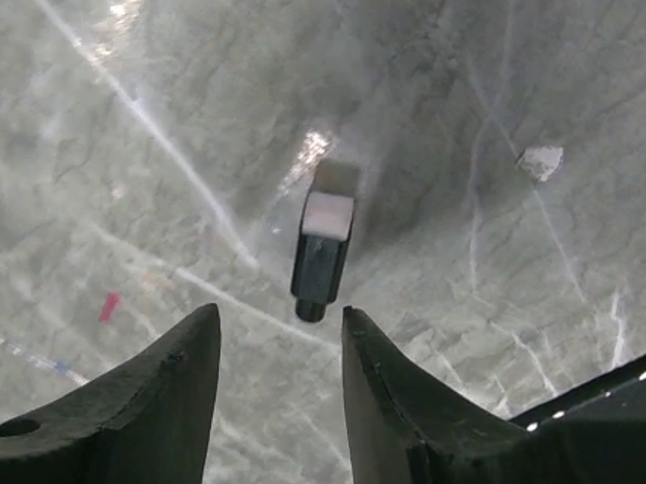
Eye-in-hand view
**Distance of pixel (112,445) relative to pixel (446,154)?
Options: 59.4 centimeters | 18.2 centimeters | 32.9 centimeters | 10.0 centimeters**
10.0 centimeters

**Looking at this photo, what's the depth of pixel (464,201)?
Options: 4.2 centimeters | 2.2 centimeters | 7.8 centimeters | 14.8 centimeters**
14.8 centimeters

**Estimate the camera's range to pixel (446,154).
Options: 14.0 centimeters | 34.5 centimeters | 22.0 centimeters**
14.0 centimeters

**For the log: distance between pixel (581,8) and pixel (175,70)?
Options: 15.1 centimeters | 4.8 centimeters | 27.0 centimeters | 8.5 centimeters**
8.5 centimeters

**At what distance from the camera does pixel (175,70) appear?
Options: 13.3 centimeters | 7.6 centimeters | 4.3 centimeters**
13.3 centimeters

**how far is pixel (587,365) from pixel (412,103) in real life
Options: 10.3 centimeters | 5.9 centimeters**
10.3 centimeters

**What's the depth to pixel (587,365)?
Options: 29.3 centimeters | 18.1 centimeters**
18.1 centimeters

